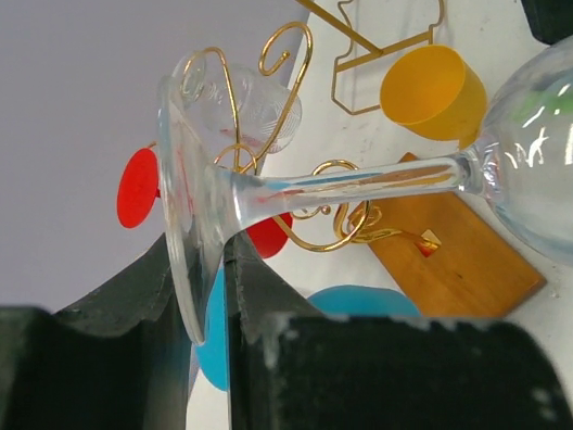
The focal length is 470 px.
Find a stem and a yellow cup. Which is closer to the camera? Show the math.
Stem: at (404, 179), depth ≈ 12.0 cm
Yellow cup: at (432, 92), depth ≈ 47.7 cm
Compare the depths: 12.0 < 47.7
Answer: stem
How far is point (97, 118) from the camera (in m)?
0.657
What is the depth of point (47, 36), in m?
0.600
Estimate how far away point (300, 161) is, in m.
0.770
